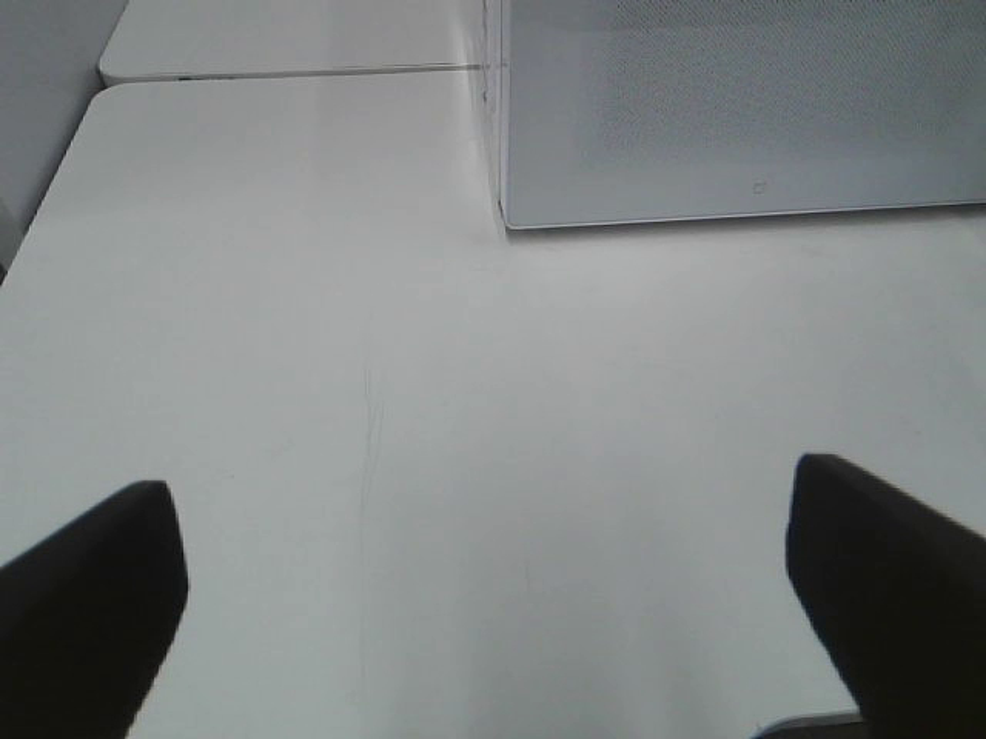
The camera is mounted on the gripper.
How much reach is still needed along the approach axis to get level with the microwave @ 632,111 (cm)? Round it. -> Approx. 38 centimetres.
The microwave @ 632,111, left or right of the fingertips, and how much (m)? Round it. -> Roughly 0.09 metres right for the microwave @ 632,111.
